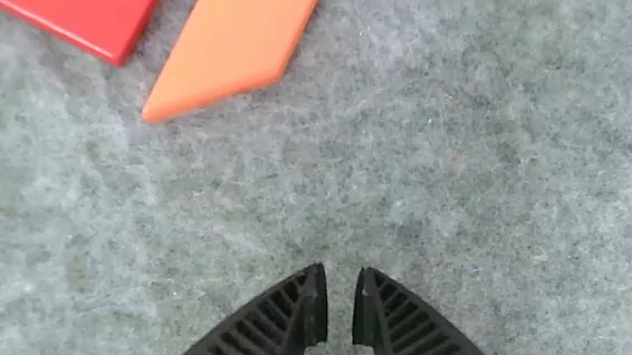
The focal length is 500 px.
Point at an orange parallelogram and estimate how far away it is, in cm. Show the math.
Position in the image: (237, 42)
Opposite edges: (197, 2), (293, 50)
Size in the image = sqrt((293 - 197)^2 + (50 - 2)^2) = 107 px
Real size ≈ 2.6 cm
Depth = focal length * real size / size in the image = 500 * 2.6 / 107 = 12.1 cm
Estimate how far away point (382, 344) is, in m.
0.103
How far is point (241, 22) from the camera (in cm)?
12.8
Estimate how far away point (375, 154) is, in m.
0.139
